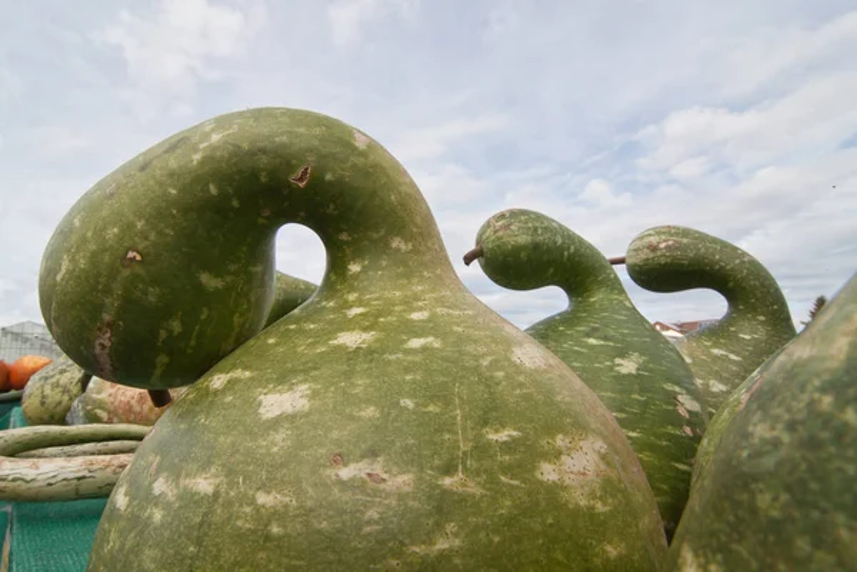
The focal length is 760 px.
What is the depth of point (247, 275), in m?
0.42
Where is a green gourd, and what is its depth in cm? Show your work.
Location: (603, 343)
Edge pixels: (509, 212), (689, 486)
Size in the image = sqrt((689 - 509)^2 + (486 - 212)^2) = 328 px
Physical size: about 24.2 cm
Distance from the camera = focal length * physical size / size in the image = 760 * 24.2 / 328 = 56.1 cm
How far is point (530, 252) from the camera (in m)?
0.62
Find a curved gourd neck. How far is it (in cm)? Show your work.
Location: (297, 189)
Edge pixels: (146, 152), (437, 232)
Size in the image = sqrt((437 - 146)^2 + (232 - 152)^2) = 302 px
Physical size: about 16.1 cm
Distance from the camera = focal length * physical size / size in the image = 760 * 16.1 / 302 = 40.5 cm
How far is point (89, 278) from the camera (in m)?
0.40
